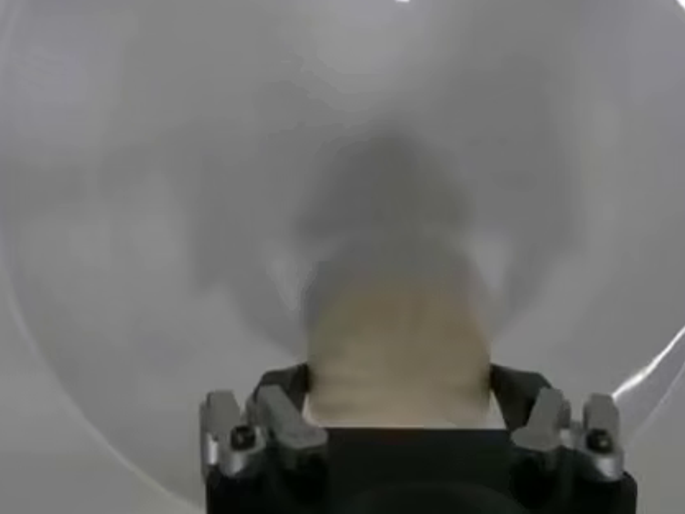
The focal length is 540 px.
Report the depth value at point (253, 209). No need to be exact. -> 9 inches
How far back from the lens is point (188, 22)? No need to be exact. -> 9 inches
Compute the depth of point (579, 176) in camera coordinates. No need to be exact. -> 9 inches
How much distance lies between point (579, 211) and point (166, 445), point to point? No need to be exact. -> 8 inches
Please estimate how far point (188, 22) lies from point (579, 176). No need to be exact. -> 7 inches
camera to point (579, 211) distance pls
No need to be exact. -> 9 inches
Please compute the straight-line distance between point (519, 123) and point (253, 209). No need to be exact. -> 5 inches
